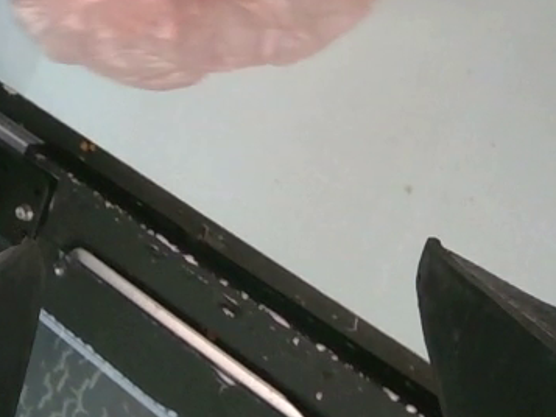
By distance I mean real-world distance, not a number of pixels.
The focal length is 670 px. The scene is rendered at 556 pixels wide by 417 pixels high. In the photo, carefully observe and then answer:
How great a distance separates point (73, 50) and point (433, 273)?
220 mm

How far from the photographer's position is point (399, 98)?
0.400 m

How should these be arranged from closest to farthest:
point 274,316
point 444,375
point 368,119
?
point 444,375 < point 368,119 < point 274,316

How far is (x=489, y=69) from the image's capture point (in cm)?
37.6

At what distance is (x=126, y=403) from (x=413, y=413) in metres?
0.226

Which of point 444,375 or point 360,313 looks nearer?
point 444,375

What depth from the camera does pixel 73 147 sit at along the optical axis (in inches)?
20.52

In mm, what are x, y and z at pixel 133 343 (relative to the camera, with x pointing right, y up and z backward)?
(-112, -103, -512)

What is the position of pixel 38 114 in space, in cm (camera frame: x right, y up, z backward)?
(-19.5, 7.7, -53.2)

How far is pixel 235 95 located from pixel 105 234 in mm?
156

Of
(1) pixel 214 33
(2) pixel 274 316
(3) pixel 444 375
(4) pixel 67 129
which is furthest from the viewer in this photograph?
(4) pixel 67 129

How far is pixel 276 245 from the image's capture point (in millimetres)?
451

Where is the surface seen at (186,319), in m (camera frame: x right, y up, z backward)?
(-0.068, -0.081, -0.491)

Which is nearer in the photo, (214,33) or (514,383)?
(514,383)

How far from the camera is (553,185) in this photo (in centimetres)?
37.1

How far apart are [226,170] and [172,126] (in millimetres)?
53

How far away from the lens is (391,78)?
0.400 m

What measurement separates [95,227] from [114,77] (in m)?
0.234

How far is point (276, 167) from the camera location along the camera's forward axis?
0.442 metres

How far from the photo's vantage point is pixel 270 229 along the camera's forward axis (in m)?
0.452

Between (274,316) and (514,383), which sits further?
(274,316)

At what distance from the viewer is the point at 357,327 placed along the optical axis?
434mm

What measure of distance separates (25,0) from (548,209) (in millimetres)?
288
